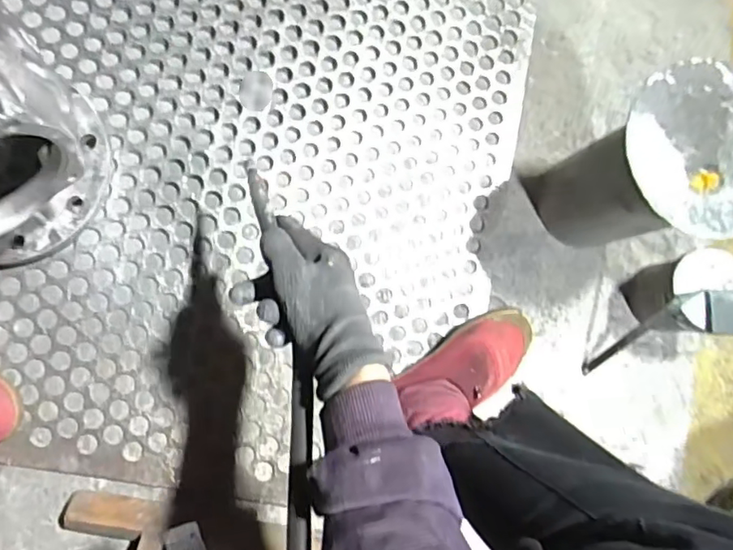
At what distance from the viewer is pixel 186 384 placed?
62.1cm

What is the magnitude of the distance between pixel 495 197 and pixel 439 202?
0.228ft

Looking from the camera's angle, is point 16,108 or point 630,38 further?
point 630,38

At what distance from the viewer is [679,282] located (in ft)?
2.235

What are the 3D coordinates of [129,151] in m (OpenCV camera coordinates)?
(-0.262, -0.137, 0.626)

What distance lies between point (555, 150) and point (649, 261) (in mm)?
177

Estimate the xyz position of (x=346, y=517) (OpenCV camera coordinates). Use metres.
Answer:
(-0.012, 0.143, 0.341)

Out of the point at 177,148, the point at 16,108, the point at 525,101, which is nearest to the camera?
the point at 16,108

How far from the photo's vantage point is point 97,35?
63.5 cm

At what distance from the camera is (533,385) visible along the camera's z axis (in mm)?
685

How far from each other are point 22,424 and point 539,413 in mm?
510

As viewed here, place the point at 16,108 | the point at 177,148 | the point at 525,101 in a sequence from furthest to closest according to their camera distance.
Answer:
the point at 525,101, the point at 177,148, the point at 16,108

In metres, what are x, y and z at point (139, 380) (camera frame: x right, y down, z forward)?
(-0.245, 0.114, 0.612)

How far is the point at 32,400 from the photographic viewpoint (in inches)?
23.10

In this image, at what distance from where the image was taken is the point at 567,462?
15.93 inches

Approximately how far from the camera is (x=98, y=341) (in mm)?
607

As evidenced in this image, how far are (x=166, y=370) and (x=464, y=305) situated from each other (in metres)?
0.345

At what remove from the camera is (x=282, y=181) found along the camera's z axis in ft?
2.155

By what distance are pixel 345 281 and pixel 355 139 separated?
305mm

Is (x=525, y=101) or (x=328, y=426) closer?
(x=328, y=426)

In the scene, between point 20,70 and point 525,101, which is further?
point 525,101

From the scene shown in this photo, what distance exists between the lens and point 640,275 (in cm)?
69.1

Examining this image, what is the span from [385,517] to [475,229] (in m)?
0.432
